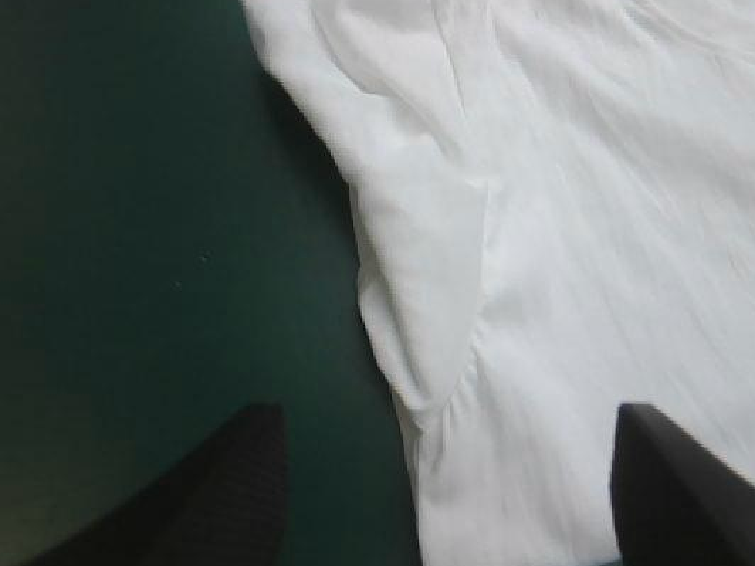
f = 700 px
- finger-to-folded sleeve at pixel [420, 247] gap: 16.6 centimetres
